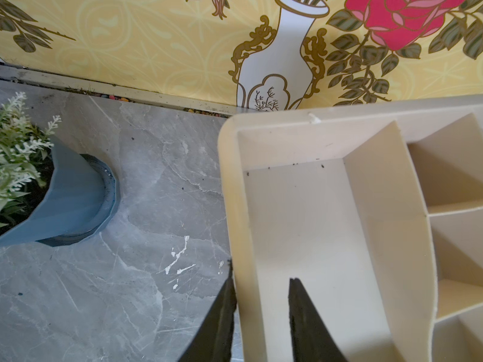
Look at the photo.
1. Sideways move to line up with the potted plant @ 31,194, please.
Left: 22.9cm
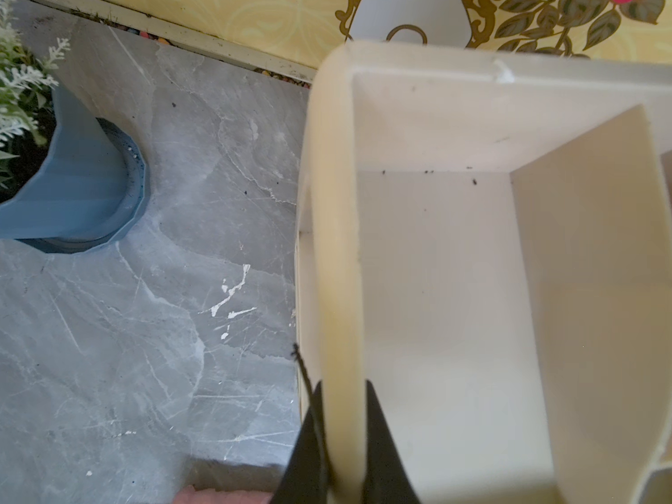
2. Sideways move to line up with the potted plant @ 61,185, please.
Left: 19.8cm
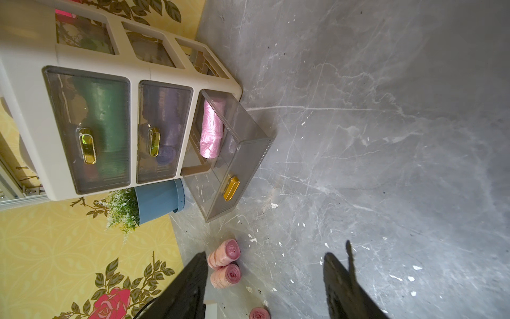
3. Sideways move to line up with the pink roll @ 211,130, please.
Left: 9.2cm
